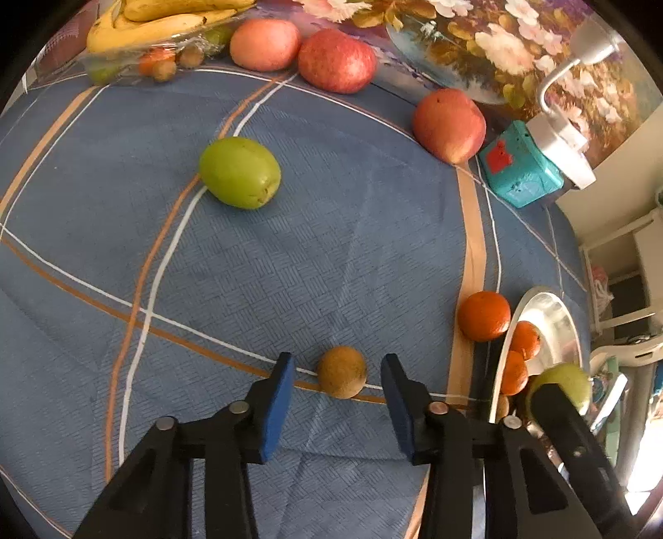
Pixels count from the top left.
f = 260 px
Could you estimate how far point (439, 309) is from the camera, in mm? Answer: 164 mm
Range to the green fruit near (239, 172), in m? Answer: 0.111 m
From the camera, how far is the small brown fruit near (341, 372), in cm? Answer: 11.5 cm
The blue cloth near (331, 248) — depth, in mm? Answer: 147 mm
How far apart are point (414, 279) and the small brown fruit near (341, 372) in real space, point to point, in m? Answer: 0.081 m
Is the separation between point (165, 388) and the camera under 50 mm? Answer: no
